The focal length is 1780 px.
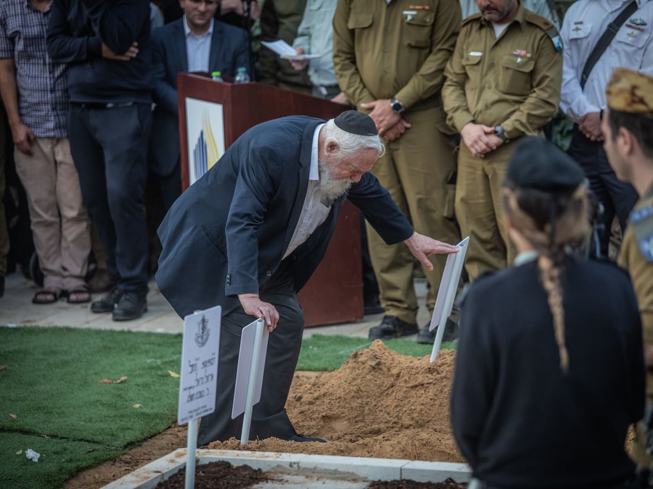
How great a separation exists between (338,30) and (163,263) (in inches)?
173

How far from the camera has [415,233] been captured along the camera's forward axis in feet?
30.2

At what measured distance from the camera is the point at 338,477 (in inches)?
270

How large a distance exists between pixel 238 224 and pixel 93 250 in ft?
27.6

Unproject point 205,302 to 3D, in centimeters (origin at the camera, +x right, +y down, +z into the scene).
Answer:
(-59, 28, 872)

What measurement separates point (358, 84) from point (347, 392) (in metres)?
3.32

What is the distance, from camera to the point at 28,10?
14.5 m

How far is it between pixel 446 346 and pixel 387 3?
245 cm

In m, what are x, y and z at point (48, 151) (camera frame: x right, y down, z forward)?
(-2.36, -0.79, 15.10)

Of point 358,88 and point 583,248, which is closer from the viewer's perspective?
point 583,248

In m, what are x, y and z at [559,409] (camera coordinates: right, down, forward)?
(0.56, 0.40, 4.30)

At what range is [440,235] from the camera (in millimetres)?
12908

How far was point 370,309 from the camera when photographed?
1440cm

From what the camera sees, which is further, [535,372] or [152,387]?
[152,387]

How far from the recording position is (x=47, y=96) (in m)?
14.8

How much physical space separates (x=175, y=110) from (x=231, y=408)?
618 centimetres

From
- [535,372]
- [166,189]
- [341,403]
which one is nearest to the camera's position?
[535,372]

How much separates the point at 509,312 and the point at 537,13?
28.0 ft

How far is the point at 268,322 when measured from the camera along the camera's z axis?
297 inches

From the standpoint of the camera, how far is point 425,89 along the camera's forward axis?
40.7 feet

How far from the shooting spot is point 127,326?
1387cm

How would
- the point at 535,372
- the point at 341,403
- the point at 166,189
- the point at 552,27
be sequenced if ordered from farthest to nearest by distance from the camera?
the point at 166,189 > the point at 552,27 > the point at 341,403 > the point at 535,372

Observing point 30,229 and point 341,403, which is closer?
point 341,403
